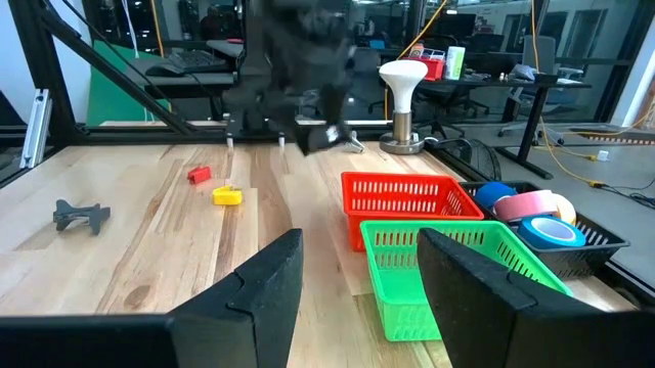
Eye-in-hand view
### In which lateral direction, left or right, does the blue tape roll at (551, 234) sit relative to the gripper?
Right.

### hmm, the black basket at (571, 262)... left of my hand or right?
Right for the black basket at (571, 262).

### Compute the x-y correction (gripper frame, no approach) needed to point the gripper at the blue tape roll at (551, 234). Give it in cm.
Shift 21.7 cm right and 11.4 cm down.

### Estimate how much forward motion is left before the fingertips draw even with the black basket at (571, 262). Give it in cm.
Approx. 19.0 cm.

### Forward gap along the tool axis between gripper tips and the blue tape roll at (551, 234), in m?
It's 0.209 m.

